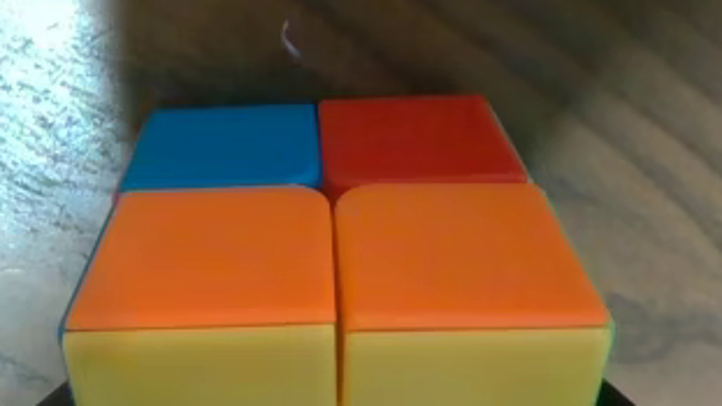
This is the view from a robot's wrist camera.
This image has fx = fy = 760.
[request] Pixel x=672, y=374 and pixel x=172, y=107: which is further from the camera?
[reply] Pixel x=672, y=374.
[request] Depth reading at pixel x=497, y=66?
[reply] 11.2 centimeters.
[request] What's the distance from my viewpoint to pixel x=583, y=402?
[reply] 7.5 centimeters.
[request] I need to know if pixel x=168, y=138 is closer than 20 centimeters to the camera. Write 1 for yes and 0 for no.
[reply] 1
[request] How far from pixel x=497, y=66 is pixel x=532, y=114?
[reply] 1.0 centimeters.
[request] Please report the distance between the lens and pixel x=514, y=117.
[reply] 11.6 centimeters.
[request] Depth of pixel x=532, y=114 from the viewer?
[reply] 11.6 centimeters.
